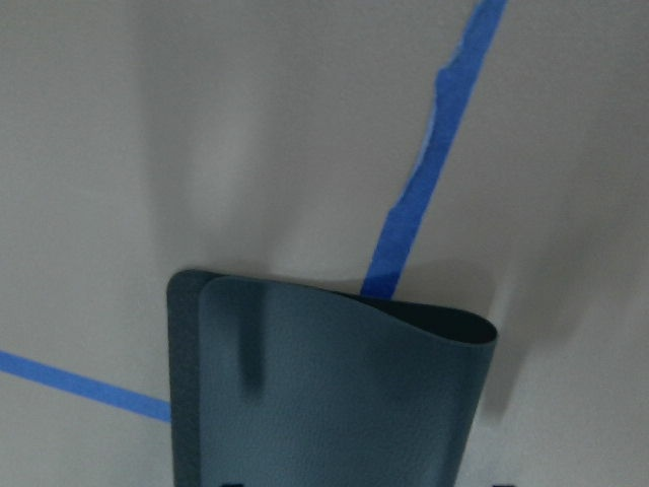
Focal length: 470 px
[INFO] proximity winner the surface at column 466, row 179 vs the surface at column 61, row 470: surface at column 466, row 179
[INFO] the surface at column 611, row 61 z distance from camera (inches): 4.6
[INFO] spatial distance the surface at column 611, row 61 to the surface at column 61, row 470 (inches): 10.0
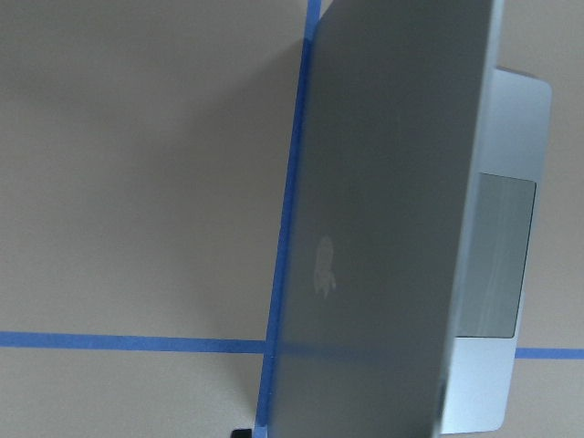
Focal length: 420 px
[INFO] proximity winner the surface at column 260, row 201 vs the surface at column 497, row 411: surface at column 260, row 201
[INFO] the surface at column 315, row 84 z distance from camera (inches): 11.1
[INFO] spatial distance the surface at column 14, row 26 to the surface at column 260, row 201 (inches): 7.3
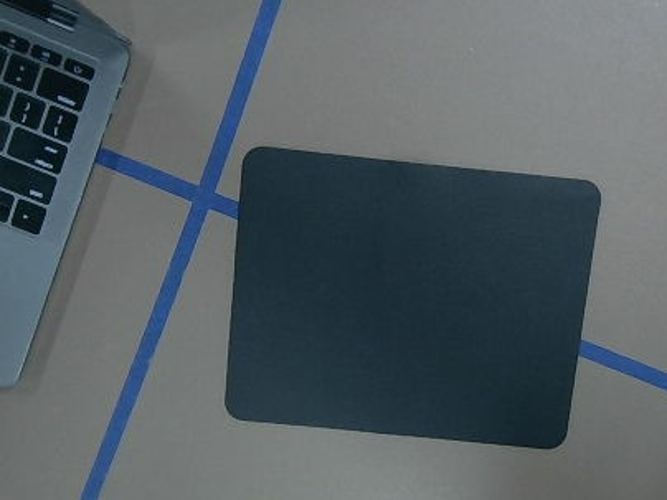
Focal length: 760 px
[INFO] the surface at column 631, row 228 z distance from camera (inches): 17.3
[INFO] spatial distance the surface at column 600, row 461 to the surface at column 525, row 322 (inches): 4.0
